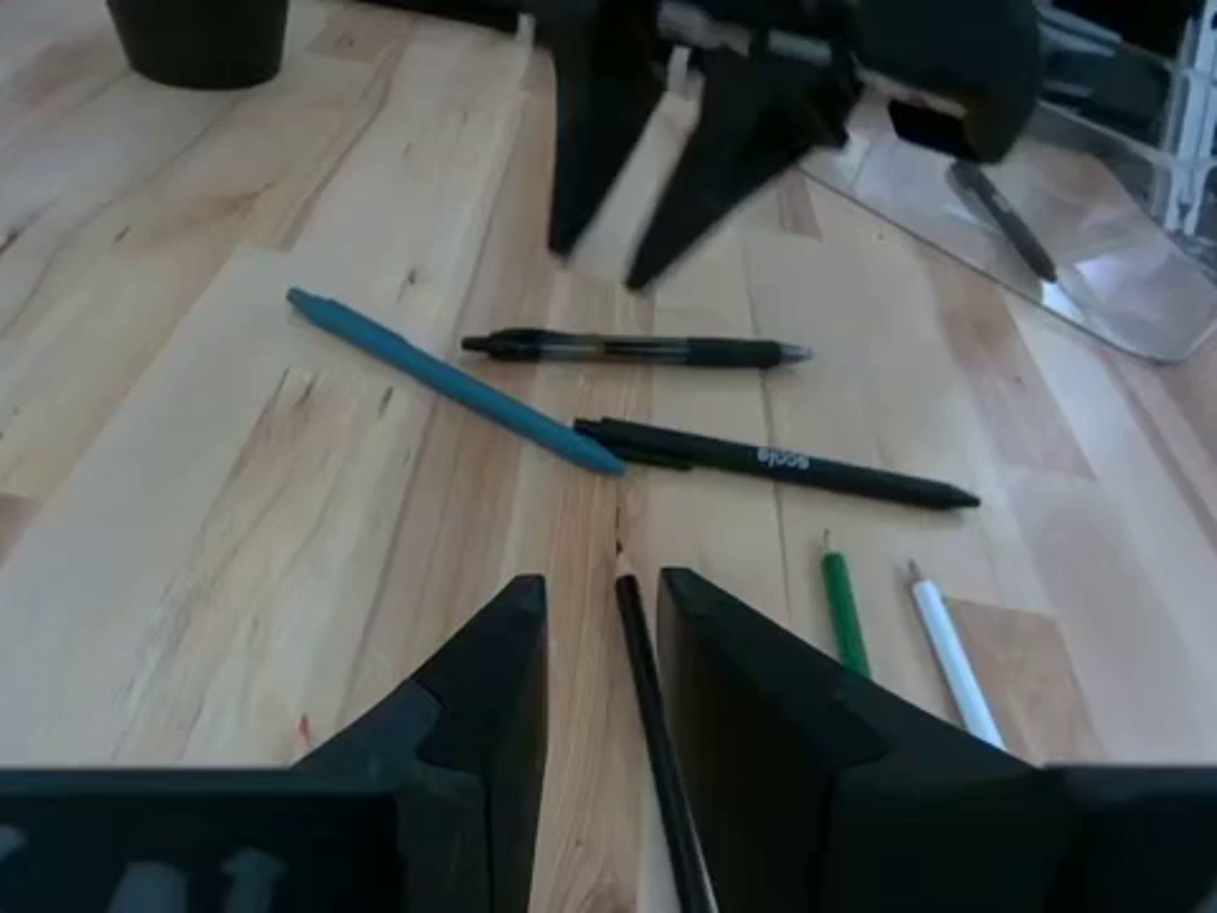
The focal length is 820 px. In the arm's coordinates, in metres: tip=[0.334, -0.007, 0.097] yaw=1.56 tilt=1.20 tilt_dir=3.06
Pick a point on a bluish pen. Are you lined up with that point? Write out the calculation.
Bluish pen: pixel (452, 381)
Spot straight below the gripper: (491, 904)
Error right in the image ≈ -0.021 m
Error up in the image ≈ 0.167 m
Image right, in the arm's axes = (cos(yaw), sin(yaw)) = (cos(1.56), sin(1.56)) = (0.011, 1.000)
Image up, in the arm's axes = (-sin(yaw), cos(yaw)) = (-1.000, 0.011)
Move = error right × image right + error up × image up = -0.021 × (0.011, 1.000) + 0.167 × (-1.000, 0.011) = (-0.167, -0.019) m
New position = tip + move = (0.334, -0.007) + (-0.167, -0.019) = (0.167, -0.026) m
Distance to move = √((-0.167)² + (-0.019)²) = 0.168 m
Lined up (within 0.02 m)? 0.168 ≥ 0.02, so no
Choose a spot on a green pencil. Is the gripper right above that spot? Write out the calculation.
Green pencil: pixel (848, 609)
Spot straight below the gripper: (491, 904)
Error right in the image ≈ 0.104 m
Error up in the image ≈ 0.085 m
Image right, in the arm's axes = (cos(yaw), sin(yaw)) = (cos(1.56), sin(1.56)) = (0.011, 1.000)
Image up, in the arm's axes = (-sin(yaw), cos(yaw)) = (-1.000, 0.011)
Move = error right × image right + error up × image up = 0.104 × (0.011, 1.000) + 0.085 × (-1.000, 0.011) = (-0.084, 0.105) m
New position = tip + move = (0.334, -0.007) + (-0.084, 0.105) = (0.250, 0.098) m
Distance to move = √((-0.084)² + 0.105²) = 0.134 m
Lined up (within 0.02 m)? 0.134 ≥ 0.02, so no
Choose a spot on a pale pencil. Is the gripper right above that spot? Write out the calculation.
Pale pencil: pixel (952, 653)
Spot straight below the gripper: (491, 904)
Error right in the image ≈ 0.133 m
Error up in the image ≈ 0.072 m
Image right, in the arm's axes = (cos(yaw), sin(yaw)) = (cos(1.56), sin(1.56)) = (0.011, 1.000)
Image up, in the arm's axes = (-sin(yaw), cos(yaw)) = (-1.000, 0.011)
Move = error right × image right + error up × image up = 0.133 × (0.011, 1.000) + 0.072 × (-1.000, 0.011) = (-0.071, 0.134) m
New position = tip + move = (0.334, -0.007) + (-0.071, 0.134) = (0.263, 0.127) m
Distance to move = √((-0.071)² + 0.134²) = 0.152 m
Lined up (within 0.02 m)? 0.152 ≥ 0.02, so no
